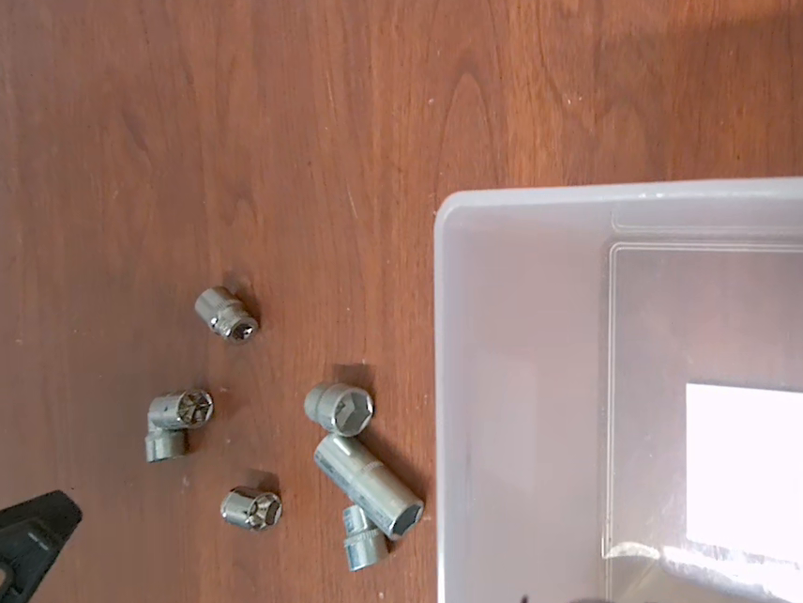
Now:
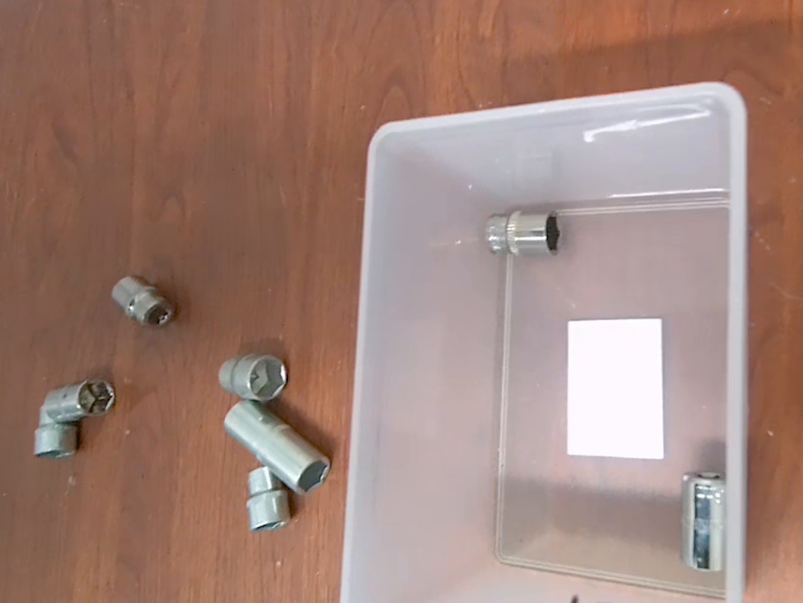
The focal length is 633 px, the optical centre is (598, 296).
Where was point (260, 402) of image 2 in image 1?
[347, 437]
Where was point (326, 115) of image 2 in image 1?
[392, 108]
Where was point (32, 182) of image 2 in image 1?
[113, 172]
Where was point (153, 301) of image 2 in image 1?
[236, 317]
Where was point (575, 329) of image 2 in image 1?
[695, 392]
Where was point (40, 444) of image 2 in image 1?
[153, 452]
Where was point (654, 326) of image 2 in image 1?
[797, 401]
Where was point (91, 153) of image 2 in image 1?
[162, 143]
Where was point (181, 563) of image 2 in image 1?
[292, 576]
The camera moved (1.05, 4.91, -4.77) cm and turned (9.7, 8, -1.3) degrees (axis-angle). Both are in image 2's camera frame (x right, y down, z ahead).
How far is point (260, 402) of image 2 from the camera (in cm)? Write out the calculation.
Same point in image 1: (347, 437)
Lens distortion: small, but non-square pixels can throw off triangulation
Estimated depth ~ 28.5 cm
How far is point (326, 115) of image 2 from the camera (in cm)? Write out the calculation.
Same point in image 1: (392, 108)
Lens distortion: small, but non-square pixels can throw off triangulation
Estimated depth ~ 29.3 cm
